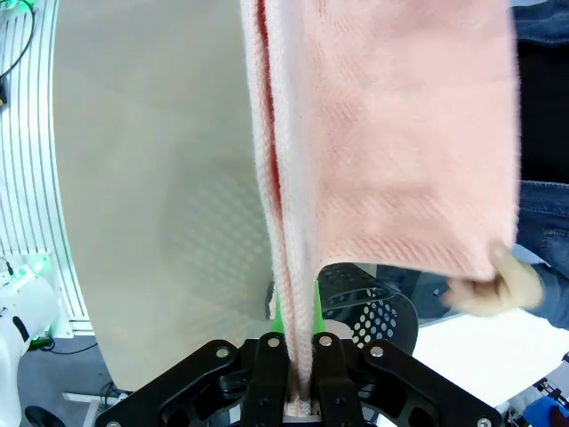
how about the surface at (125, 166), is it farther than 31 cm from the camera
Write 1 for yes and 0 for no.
1
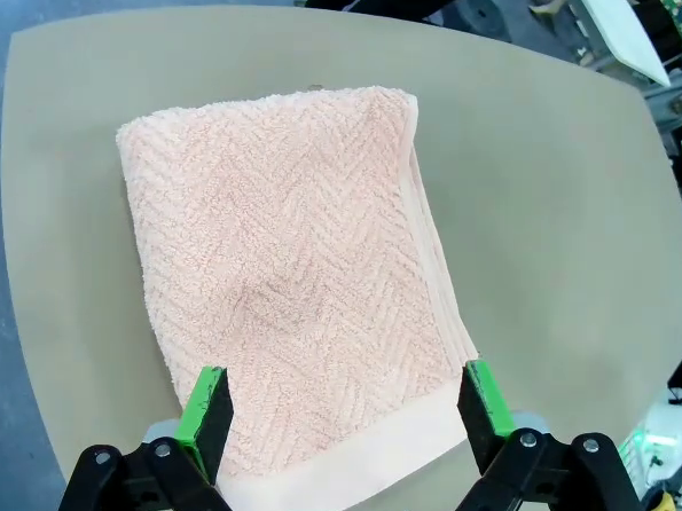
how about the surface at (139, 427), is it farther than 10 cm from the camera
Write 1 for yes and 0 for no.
1
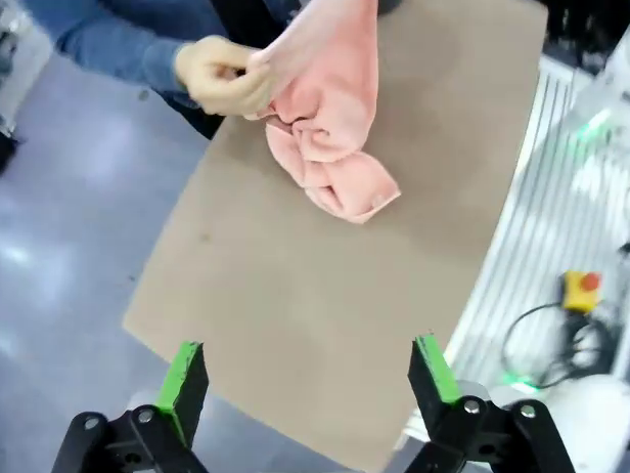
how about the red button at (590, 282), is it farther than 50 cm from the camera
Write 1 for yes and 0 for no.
1
